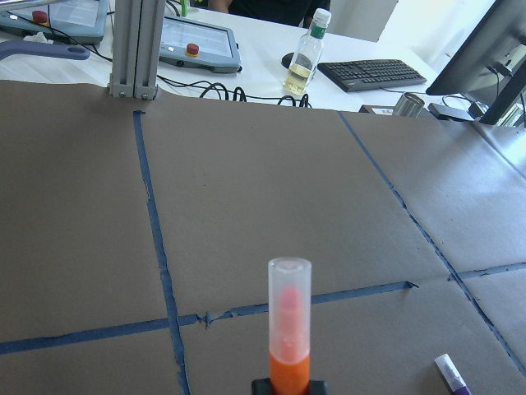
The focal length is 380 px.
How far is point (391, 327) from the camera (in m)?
0.442
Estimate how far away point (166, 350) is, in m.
0.349
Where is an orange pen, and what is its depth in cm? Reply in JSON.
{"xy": [289, 273], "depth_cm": 14.3}
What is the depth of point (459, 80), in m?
0.938
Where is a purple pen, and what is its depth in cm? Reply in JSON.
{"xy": [446, 366], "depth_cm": 41.9}
